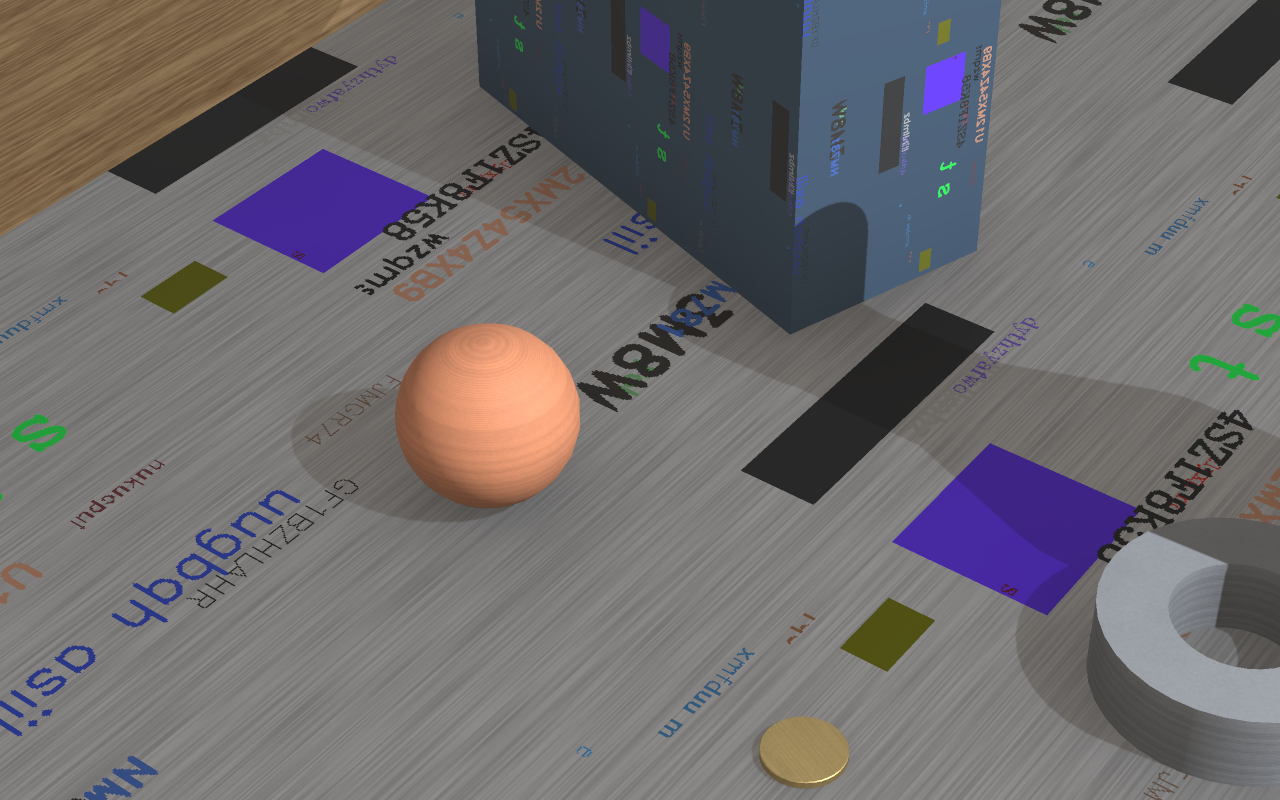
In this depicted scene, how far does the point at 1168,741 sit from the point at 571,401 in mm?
153

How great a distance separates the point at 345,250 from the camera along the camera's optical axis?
662mm

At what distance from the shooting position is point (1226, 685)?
0.508 meters

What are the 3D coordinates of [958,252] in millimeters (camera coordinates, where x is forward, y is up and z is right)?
(655, 39, 84)

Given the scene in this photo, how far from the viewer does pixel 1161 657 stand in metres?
0.515

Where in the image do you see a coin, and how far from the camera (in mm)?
[804, 752], 517 mm

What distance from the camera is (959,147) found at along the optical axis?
632 millimetres

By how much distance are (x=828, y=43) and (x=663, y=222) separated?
9.7 centimetres

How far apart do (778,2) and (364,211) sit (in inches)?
5.93

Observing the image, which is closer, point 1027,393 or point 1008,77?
point 1027,393

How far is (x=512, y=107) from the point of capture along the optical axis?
0.712 m

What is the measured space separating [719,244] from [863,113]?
2.37 inches

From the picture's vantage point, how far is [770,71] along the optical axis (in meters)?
0.593

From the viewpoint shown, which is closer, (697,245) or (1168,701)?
(1168,701)

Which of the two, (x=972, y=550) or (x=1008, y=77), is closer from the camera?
(x=972, y=550)

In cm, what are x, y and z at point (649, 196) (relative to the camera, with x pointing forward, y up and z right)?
(66.5, 5.5, 0.3)

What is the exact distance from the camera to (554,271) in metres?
0.654

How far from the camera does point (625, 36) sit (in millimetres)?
644
